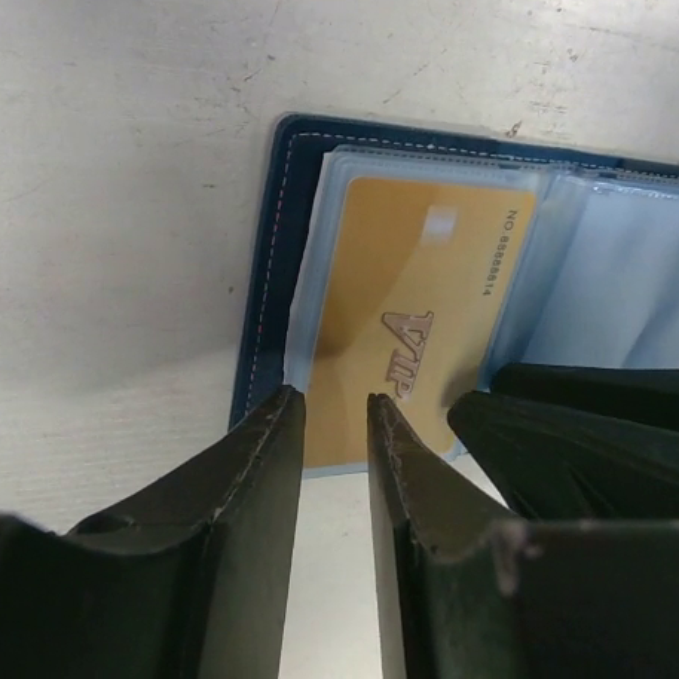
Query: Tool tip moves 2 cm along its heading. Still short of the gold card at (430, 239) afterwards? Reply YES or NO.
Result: YES
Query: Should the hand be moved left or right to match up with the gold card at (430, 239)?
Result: I'm going with right.
